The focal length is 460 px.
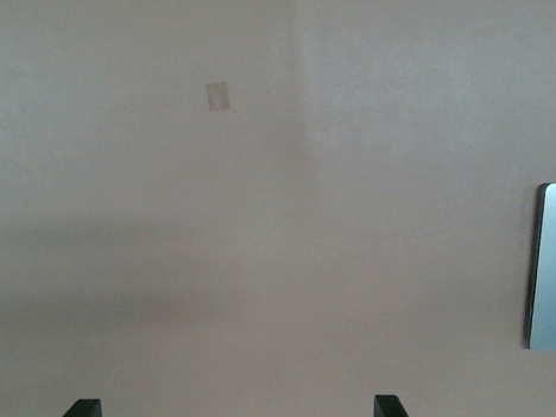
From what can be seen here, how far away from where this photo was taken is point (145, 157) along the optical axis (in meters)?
0.519

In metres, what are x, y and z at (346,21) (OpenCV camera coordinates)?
(0.074, -0.202, 0.510)

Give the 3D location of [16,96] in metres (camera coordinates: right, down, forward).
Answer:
(-0.288, -0.123, 0.504)

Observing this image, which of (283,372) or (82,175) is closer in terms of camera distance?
(82,175)

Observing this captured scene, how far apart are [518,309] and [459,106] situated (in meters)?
0.261

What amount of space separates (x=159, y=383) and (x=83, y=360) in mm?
96

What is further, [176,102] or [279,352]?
[279,352]

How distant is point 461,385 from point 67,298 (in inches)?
19.71

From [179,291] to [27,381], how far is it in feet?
0.733

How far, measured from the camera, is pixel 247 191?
530 millimetres

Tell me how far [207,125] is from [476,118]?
1.003 ft

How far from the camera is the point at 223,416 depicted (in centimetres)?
56.7

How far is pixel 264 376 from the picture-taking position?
562 mm

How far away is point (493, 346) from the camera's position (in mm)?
572

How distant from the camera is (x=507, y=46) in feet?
1.712

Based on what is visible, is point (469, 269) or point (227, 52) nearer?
point (227, 52)

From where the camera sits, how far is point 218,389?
22.09 inches

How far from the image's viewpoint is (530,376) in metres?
0.579

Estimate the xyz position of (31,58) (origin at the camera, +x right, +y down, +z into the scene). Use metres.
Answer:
(-0.267, -0.162, 0.499)

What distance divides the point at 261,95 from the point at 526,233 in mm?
354

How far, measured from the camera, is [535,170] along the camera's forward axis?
0.543 m
